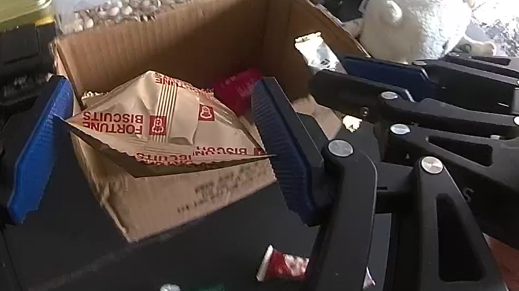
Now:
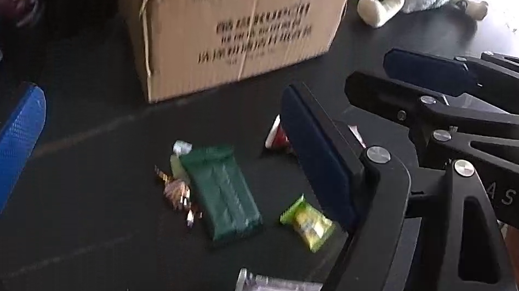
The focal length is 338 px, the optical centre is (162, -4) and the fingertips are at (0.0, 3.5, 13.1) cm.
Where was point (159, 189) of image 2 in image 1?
out of view
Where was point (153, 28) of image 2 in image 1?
[120, 211]
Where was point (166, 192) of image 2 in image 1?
out of view
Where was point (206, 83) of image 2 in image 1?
[190, 217]
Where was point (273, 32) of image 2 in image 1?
[262, 169]
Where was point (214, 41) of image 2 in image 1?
[194, 197]
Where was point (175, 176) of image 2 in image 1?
out of view
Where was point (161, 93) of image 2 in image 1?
[141, 235]
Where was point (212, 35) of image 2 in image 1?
[190, 195]
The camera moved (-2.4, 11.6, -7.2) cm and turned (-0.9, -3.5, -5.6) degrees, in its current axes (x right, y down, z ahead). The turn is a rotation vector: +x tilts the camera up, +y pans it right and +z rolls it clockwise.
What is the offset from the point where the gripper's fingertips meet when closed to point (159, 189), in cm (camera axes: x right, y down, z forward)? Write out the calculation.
In image 1: out of view, so can't triangulate
Depth ≈ 26.4 cm
Right of the camera ≈ -0.2 cm
Down from the camera ≈ 17.1 cm
Offset = (right, down, depth) − fingertips = (-0.2, 17.1, 26.4) − (0.0, 3.5, 13.1) = (-0.2, 13.6, 13.3) cm
Is that point where the fingertips would close? no
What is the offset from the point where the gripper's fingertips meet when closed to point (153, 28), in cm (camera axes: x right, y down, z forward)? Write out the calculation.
In image 1: (120, 211)
Lens distortion: too large to triangulate
Depth ≈ 27.2 cm
Right of the camera = (x − centre x) × depth / focal length = (153 − 162) × 27.2 / 338 = -0.7 cm
Down from the camera = (y − centre y) × depth / focal length = (28 − (-4)) × 27.2 / 338 = 2.6 cm
Offset = (right, down, depth) − fingertips = (-0.7, 2.6, 27.2) − (0.0, 3.5, 13.1) = (-0.7, -0.9, 14.1) cm
Is that point where the fingertips would close? no
